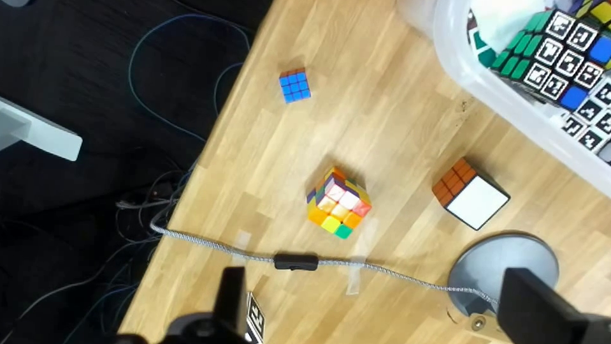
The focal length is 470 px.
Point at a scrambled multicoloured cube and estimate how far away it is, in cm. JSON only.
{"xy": [555, 57], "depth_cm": 36.8}
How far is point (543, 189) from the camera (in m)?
0.598
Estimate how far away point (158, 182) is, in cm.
142.9
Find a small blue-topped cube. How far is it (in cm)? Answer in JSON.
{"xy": [295, 87], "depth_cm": 52.2}
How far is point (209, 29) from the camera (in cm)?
124.7
